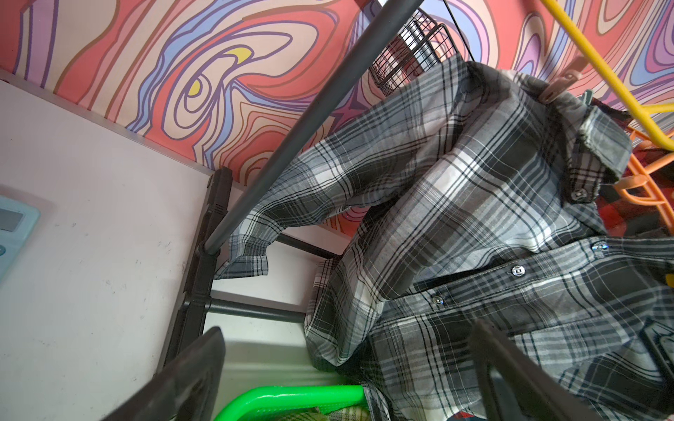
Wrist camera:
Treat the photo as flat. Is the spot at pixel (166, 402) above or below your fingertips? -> In the photo, the spot at pixel (166, 402) is below the fingertips.
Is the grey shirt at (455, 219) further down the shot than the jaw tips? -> No.
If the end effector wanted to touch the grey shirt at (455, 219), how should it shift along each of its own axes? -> The fingertips will meet the grey shirt at (455, 219) after a gripper-frame move of 13.7 cm right, 4.7 cm down and 17.6 cm forward.
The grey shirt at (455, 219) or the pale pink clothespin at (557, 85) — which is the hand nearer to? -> It's the grey shirt.
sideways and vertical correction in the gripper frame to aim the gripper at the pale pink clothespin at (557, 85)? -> The gripper should go 24.1 cm right and 8.4 cm up.
